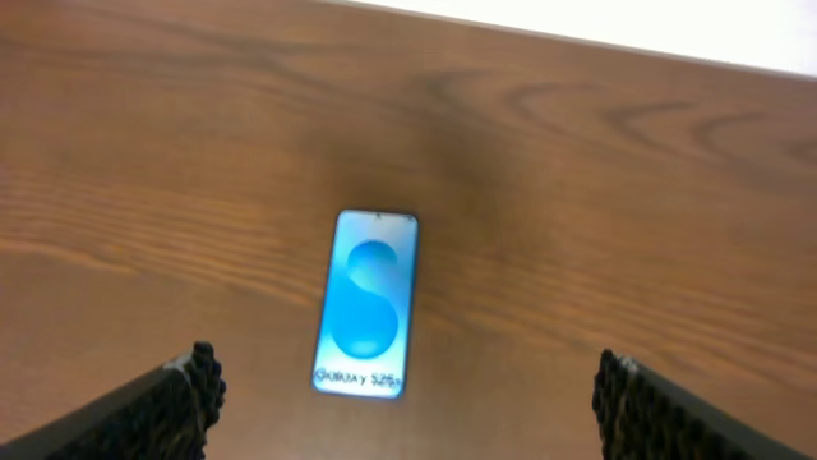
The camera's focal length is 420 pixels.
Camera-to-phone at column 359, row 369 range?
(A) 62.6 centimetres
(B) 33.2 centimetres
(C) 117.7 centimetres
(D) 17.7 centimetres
B
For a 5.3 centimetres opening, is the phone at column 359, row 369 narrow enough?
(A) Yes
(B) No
B
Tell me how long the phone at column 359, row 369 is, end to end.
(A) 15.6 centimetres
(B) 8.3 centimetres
A
